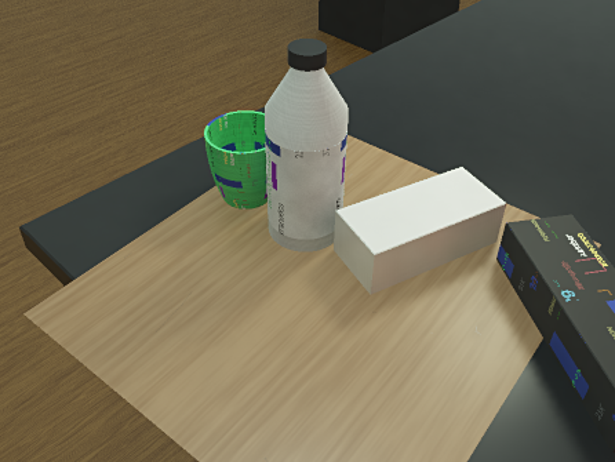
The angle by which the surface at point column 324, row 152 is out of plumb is 0°.
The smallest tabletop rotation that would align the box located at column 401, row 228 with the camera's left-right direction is 28°.
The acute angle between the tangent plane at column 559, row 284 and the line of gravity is 89°.
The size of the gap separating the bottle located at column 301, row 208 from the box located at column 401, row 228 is 0.7 centimetres.
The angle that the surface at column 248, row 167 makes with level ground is 87°.
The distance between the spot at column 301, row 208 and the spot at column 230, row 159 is 8.1 centimetres.
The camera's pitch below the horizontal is 42°.
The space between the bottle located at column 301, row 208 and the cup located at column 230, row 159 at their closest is 0.5 centimetres.
